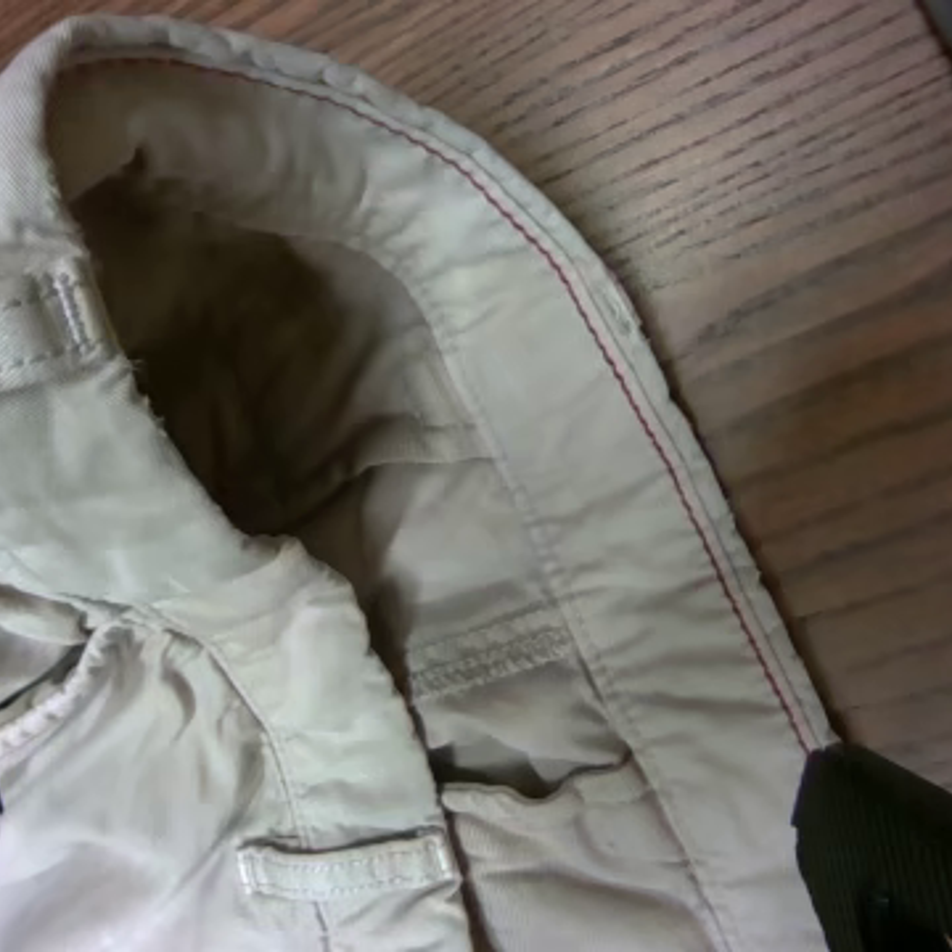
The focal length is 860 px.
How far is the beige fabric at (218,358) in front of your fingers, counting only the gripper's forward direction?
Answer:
Still 10.6 cm.
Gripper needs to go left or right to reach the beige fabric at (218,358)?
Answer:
Left, no doubt.
